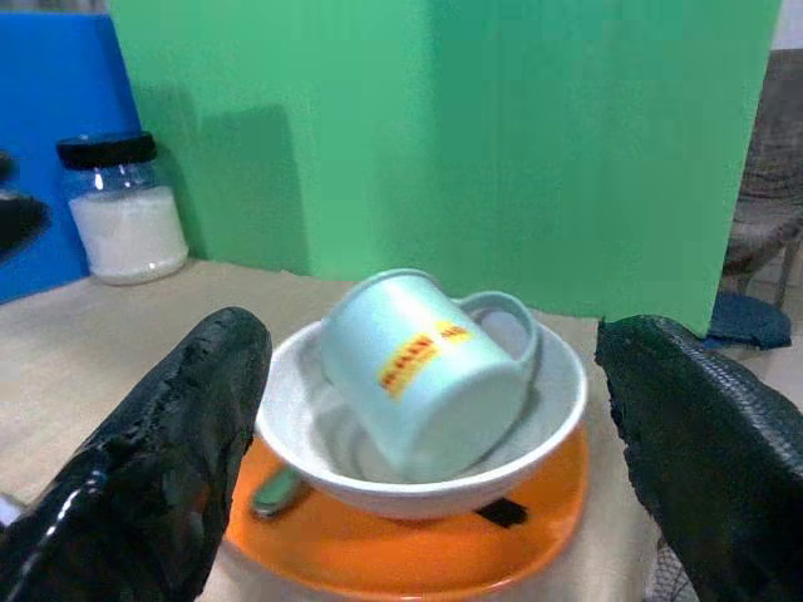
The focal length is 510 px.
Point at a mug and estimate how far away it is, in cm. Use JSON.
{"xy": [428, 383], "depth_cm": 21.4}
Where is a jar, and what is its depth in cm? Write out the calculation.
Position in the image: (118, 193)
Edges: (75, 221), (171, 188)
Apparent span = sqrt((171 - 75)**2 + (221 - 188)**2) = 102 px
Physical span ~ 10.6 cm
Distance from the camera = focal length * physical span / apparent span = 510 * 10.6 / 102 = 53.0 cm
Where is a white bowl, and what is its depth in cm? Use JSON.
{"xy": [305, 420], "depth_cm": 25.5}
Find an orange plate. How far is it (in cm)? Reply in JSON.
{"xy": [330, 546], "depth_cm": 23.3}
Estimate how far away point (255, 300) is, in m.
0.513
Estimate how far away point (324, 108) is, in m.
0.472
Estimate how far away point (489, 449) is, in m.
0.243
